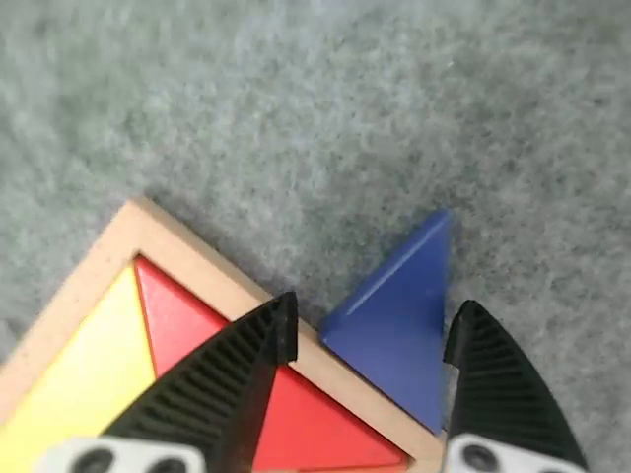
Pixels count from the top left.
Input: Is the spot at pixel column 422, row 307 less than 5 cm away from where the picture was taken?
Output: No.
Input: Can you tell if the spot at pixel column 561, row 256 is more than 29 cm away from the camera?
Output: No.
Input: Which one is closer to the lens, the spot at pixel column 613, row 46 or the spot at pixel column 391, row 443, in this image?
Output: Looks like the spot at pixel column 613, row 46.
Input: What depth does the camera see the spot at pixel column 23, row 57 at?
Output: Roughly 11.0 cm.
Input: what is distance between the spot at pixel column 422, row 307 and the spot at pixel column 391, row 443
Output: ~4.6 cm
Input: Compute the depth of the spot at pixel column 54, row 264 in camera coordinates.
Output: It's about 12.6 cm away.
